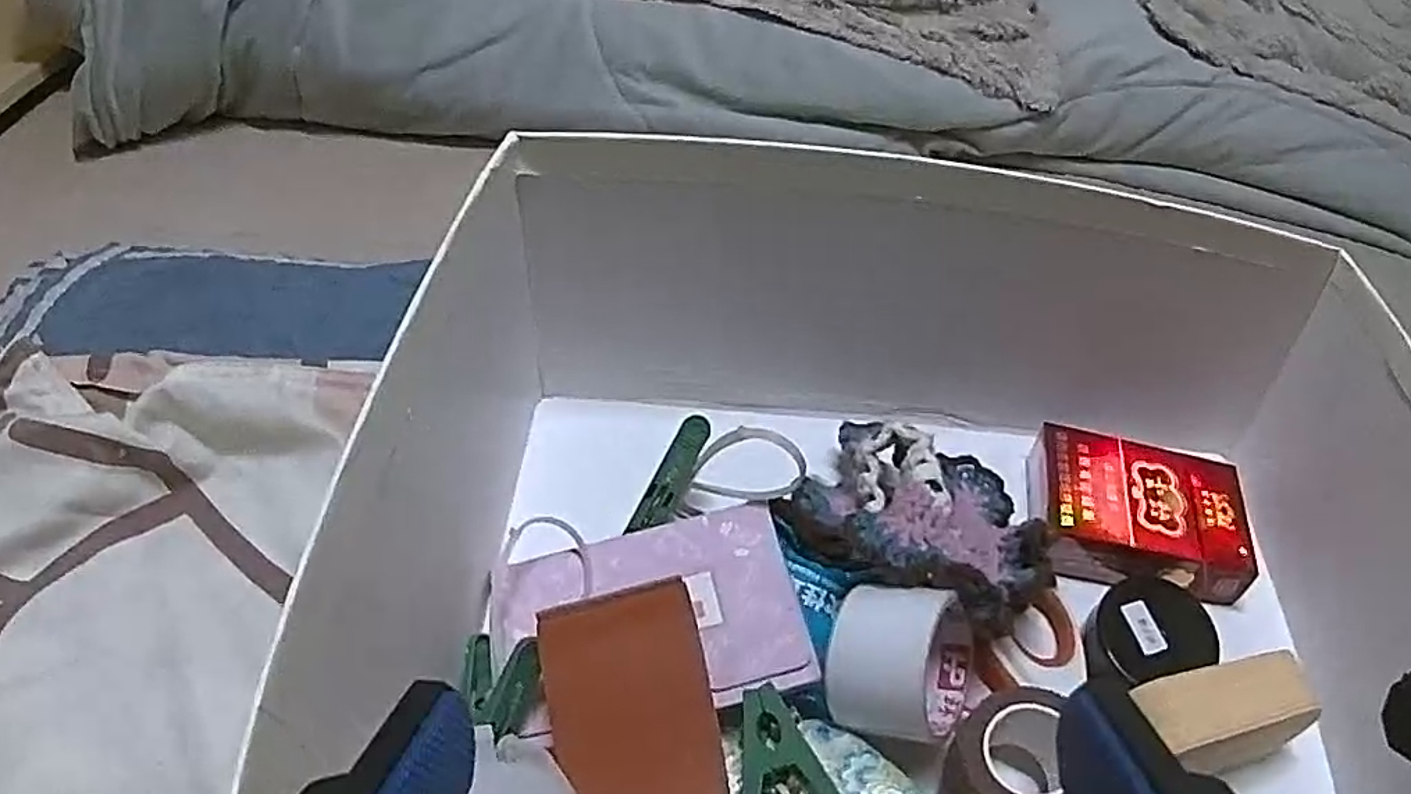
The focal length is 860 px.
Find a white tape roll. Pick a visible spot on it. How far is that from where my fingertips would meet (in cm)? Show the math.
Where the fingertips would meet: pixel (756, 686), depth ≈ 13.1 cm
White tape roll: pixel (900, 661), depth ≈ 21.8 cm
Ahead = object depth − fingertip depth = 21.8 − 13.1 = 8.7 cm
Right of the fingertips ≈ 3.7 cm
Down from the fingertips ≈ 1.7 cm
Straight-line distance = √(ahead² + right² + down²) = √(8.7² + 3.7² + 1.7²) = 9.6 cm
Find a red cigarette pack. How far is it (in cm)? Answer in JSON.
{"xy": [1150, 511], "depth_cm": 29.2}
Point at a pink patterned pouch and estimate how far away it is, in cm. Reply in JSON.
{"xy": [712, 591], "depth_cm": 25.5}
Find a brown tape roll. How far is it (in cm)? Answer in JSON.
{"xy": [1018, 765], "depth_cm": 21.5}
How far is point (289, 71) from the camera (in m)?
0.467
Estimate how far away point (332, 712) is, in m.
0.149
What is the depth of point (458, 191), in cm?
48.2
